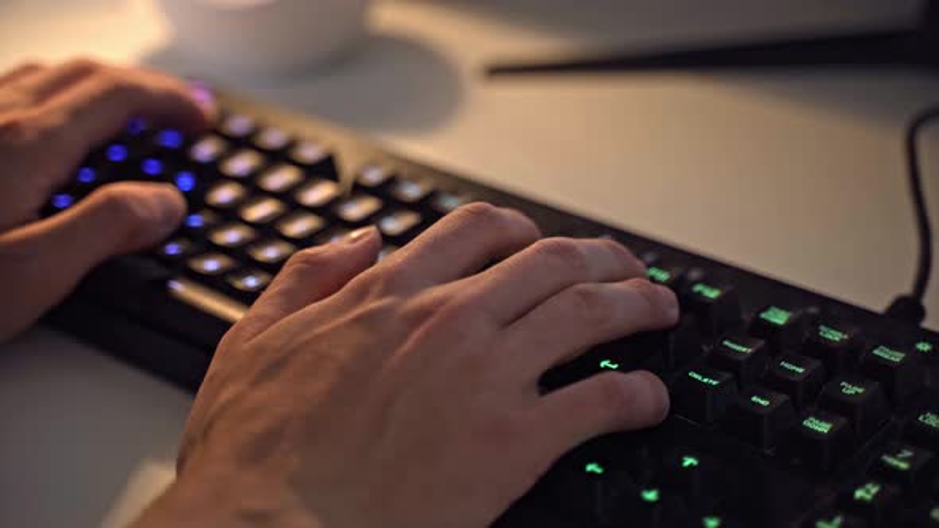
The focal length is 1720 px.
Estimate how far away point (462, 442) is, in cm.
42.0
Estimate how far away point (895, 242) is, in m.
0.535
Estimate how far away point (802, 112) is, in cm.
60.7
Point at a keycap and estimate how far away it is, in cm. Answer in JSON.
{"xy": [761, 417], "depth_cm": 42.9}
